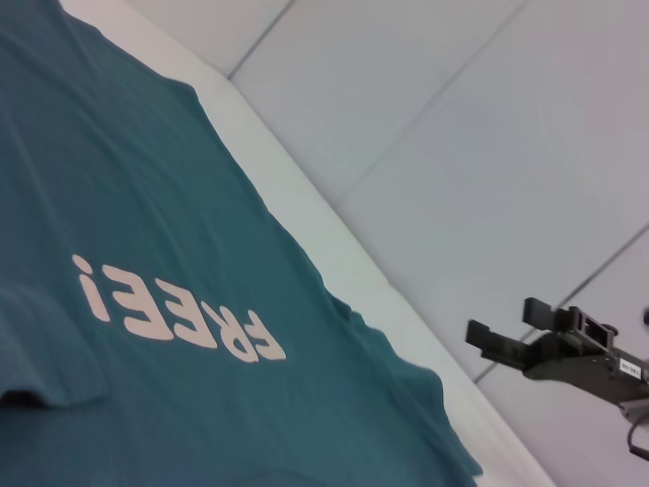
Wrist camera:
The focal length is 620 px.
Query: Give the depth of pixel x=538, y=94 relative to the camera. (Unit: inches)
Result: 36.1 in.
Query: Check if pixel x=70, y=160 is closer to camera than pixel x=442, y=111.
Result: Yep.
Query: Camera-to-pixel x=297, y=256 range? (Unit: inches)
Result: 25.1 in.
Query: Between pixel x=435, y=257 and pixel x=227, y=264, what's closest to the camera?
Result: Pixel x=227, y=264.
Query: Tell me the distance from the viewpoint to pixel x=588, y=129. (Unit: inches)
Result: 34.3 in.
